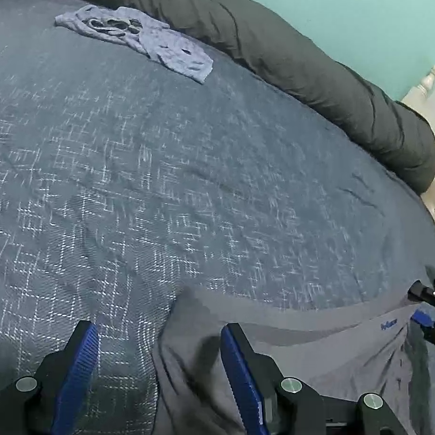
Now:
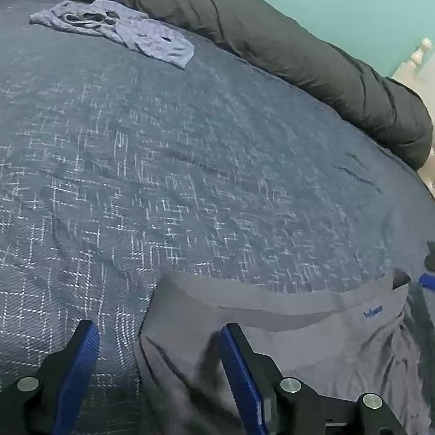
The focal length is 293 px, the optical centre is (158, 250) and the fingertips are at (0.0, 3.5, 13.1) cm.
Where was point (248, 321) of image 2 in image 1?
[258, 336]
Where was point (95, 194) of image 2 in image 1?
[121, 206]
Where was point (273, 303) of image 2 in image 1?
[280, 319]
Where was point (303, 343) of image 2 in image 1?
[306, 357]
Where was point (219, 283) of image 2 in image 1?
[232, 298]
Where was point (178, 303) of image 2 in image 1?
[194, 314]
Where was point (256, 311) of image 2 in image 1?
[265, 326]
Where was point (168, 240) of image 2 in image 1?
[187, 255]
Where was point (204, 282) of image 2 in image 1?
[219, 296]
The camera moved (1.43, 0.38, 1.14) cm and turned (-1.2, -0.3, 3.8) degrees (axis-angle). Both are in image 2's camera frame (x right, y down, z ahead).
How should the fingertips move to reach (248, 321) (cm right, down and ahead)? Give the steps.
Match in image 1: (258, 336)
Lens distortion: too large to triangulate
Depth ≈ 16.1 cm
Right of the camera ≈ 5.3 cm
Down from the camera ≈ 4.1 cm
From the fingertips = (right, down, depth) − fingertips = (5.3, 4.1, 16.1) − (0.0, 3.5, 13.1) = (5.3, 0.6, 3.0) cm
Between the fingers? no
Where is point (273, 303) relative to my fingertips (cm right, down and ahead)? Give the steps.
Match in image 1: (280, 319)
Lens distortion: too large to triangulate
Depth ≈ 17.6 cm
Right of the camera ≈ 7.4 cm
Down from the camera ≈ 3.4 cm
From the fingertips = (right, down, depth) − fingertips = (7.4, 3.4, 17.6) − (0.0, 3.5, 13.1) = (7.4, -0.1, 4.5) cm
Between the fingers? no
